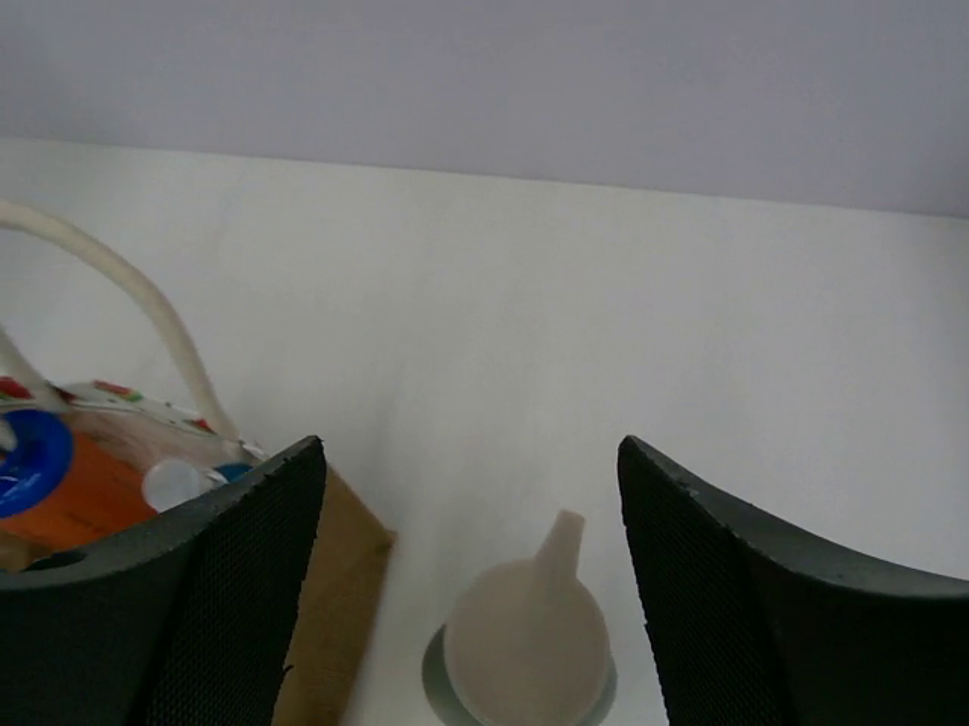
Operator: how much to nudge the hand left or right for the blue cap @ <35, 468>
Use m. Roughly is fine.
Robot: 0.21 metres to the left.
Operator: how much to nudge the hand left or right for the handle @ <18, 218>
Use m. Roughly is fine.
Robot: 0.16 metres to the left.
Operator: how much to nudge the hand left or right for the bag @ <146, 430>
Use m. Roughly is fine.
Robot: 0.18 metres to the left.
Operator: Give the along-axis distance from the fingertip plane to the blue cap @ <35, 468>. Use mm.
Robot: Roughly 63 millimetres.
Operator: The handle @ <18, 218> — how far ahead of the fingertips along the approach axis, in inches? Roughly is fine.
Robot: Roughly 4 inches.
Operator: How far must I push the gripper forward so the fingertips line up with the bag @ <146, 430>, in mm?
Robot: Roughly 101 millimetres.
